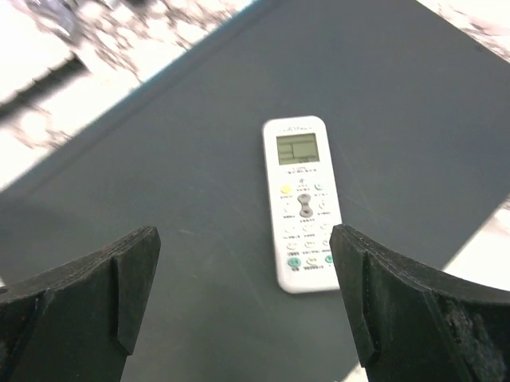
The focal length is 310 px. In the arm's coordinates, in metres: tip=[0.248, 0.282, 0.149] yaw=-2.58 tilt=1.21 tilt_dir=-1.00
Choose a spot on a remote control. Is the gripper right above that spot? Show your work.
Remote control: pixel (304, 198)
Spot straight below the gripper: (255, 259)
Error right in the image ≈ 0.037 m
Error up in the image ≈ 0.040 m
Image right, in the arm's axes = (cos(yaw), sin(yaw)) = (cos(-2.58), sin(-2.58)) = (-0.846, -0.533)
Image up, in the arm's axes = (-sin(yaw), cos(yaw)) = (0.533, -0.846)
Move = error right * image right + error up * image up = 0.037 * (-0.846, -0.533) + 0.040 * (0.533, -0.846) = (-0.010, -0.054) m
Goal = tip + move = (0.248, 0.282) + (-0.010, -0.054) = (0.238, 0.228) m
Length of the move = sqrt((-0.010)^2 + (-0.054)^2) = 0.055 m
Lined up (within 0.02 m)? 0.055 >= 0.02, so no
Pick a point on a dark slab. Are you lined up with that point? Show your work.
Dark slab: pixel (409, 97)
Spot straight below the gripper: (255, 259)
Error right in the image ≈ 0.138 m
Error up in the image ≈ 0.137 m
Image right, in the arm's axes = (cos(yaw), sin(yaw)) = (cos(-2.58), sin(-2.58)) = (-0.846, -0.533)
Image up, in the arm's axes = (-sin(yaw), cos(yaw)) = (0.533, -0.846)
Move = error right * image right + error up * image up = 0.138 * (-0.846, -0.533) + 0.137 * (0.533, -0.846) = (-0.044, -0.189) m
Goal = tip + move = (0.248, 0.282) + (-0.044, -0.189) = (0.204, 0.093) m
Length of the move = sqrt((-0.044)^2 + (-0.189)^2) = 0.194 m
Lined up (within 0.02 m)? 0.194 >= 0.02, so no
